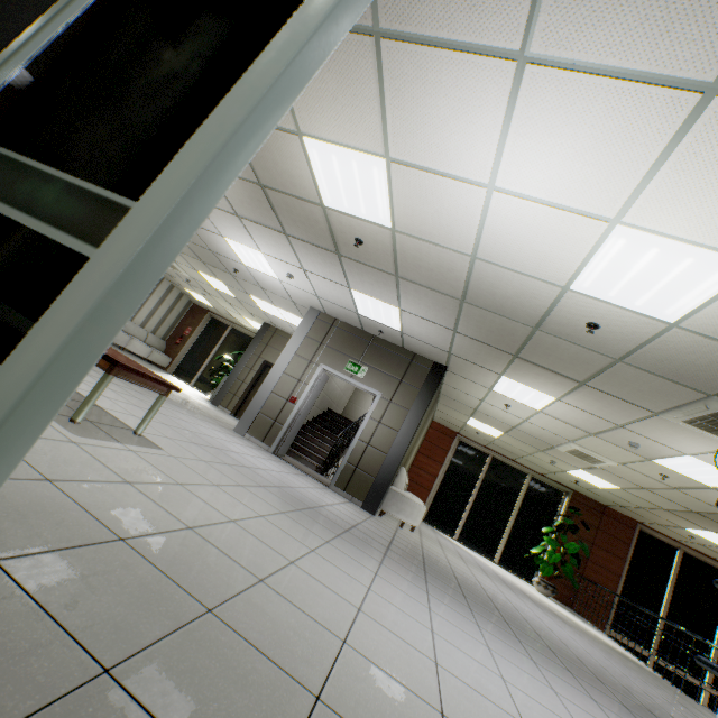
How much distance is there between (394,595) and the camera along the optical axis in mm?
2805

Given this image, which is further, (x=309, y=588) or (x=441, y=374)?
(x=441, y=374)

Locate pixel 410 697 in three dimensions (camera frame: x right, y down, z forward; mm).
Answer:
(221, 1466, 1556)

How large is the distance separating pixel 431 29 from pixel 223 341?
15.2 m

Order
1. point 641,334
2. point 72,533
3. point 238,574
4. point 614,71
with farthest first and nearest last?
point 641,334 > point 614,71 > point 238,574 > point 72,533

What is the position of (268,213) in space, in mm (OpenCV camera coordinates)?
(-1379, -2218, 5480)

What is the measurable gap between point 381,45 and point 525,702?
4.36 metres

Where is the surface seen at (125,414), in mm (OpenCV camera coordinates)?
(-2455, 583, 3768)

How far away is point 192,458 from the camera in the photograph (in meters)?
3.52

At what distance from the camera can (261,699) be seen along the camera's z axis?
111 centimetres

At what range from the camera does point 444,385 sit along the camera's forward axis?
876 cm

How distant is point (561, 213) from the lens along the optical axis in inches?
117

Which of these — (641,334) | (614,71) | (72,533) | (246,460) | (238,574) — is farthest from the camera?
(246,460)

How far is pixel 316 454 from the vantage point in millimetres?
9281

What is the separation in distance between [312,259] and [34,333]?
19.3ft

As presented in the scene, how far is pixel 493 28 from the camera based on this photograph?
2111mm

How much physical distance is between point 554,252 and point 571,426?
4934mm

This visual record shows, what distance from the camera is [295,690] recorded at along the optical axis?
122cm

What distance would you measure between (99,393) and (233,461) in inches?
82.7

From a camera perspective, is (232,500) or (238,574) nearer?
(238,574)

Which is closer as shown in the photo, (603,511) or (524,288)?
(524,288)

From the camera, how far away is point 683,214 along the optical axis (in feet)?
8.21

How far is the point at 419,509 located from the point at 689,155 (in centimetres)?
679
